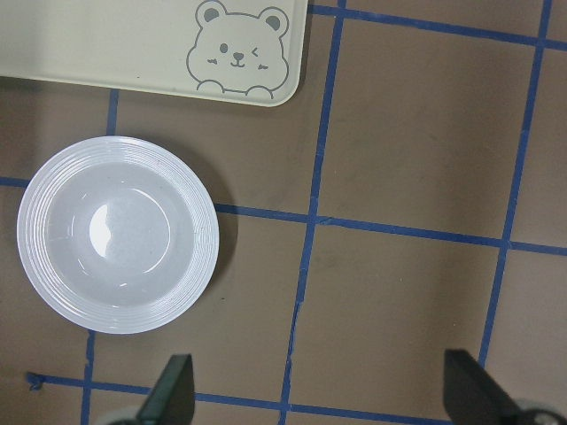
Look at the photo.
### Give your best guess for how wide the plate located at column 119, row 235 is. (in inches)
8.7 in

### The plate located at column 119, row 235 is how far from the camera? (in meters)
0.482 m

